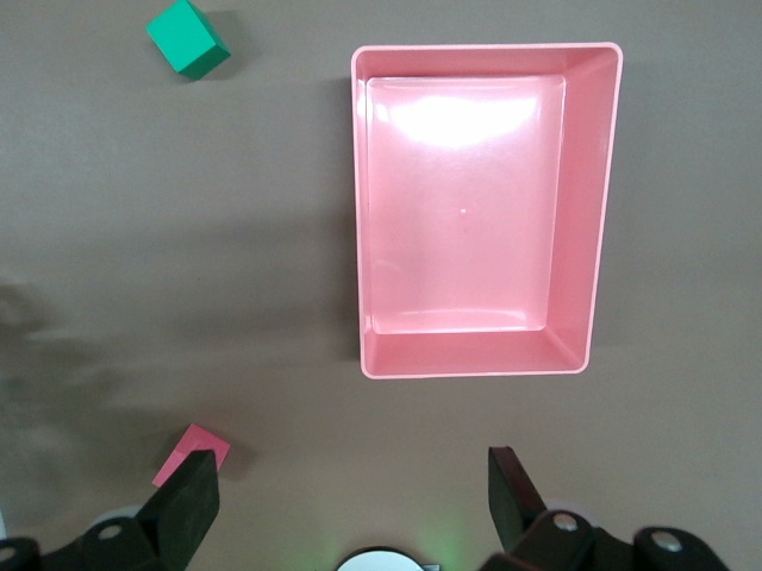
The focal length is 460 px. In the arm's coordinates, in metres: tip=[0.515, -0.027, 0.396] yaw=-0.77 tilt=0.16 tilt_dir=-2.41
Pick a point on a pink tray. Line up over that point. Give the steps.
Pink tray: pixel (482, 142)
Spot straight below the gripper: (374, 247)
Offset right in the image ≈ 0.124 m
Offset up in the image ≈ 0.119 m
Image right, in the arm's axes = (cos(yaw), sin(yaw)) = (cos(-0.77), sin(-0.77)) = (0.718, -0.696)
Image up, in the arm's axes = (-sin(yaw), cos(yaw)) = (0.696, 0.718)
Move = offset right * image right + offset up * image up = 0.124 * (0.718, -0.696) + 0.119 * (0.696, 0.718) = (0.172, -0.001) m
Target = tip + move = (0.515, -0.027) + (0.172, -0.001) = (0.687, -0.028) m
Length of the move = sqrt(0.172^2 + (-0.001)^2) = 0.172 m
Lined up before the move (within 0.02 m)? 0.172 >= 0.02, so no
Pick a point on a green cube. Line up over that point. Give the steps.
Green cube: pixel (183, 35)
Spot straight below the gripper: (374, 247)
Offset right in the image ≈ -0.178 m
Offset up in the image ≈ 0.219 m
Image right, in the arm's axes = (cos(yaw), sin(yaw)) = (cos(-0.77), sin(-0.77)) = (0.718, -0.696)
Image up, in the arm's axes = (-sin(yaw), cos(yaw)) = (0.696, 0.718)
Move = offset right * image right + offset up * image up = -0.178 * (0.718, -0.696) + 0.219 * (0.696, 0.718) = (0.025, 0.281) m
Target = tip + move = (0.515, -0.027) + (0.025, 0.281) = (0.540, 0.254) m
Length of the move = sqrt(0.025^2 + 0.281^2) = 0.282 m
Lined up before the move (within 0.02 m)? 0.282 >= 0.02, so no
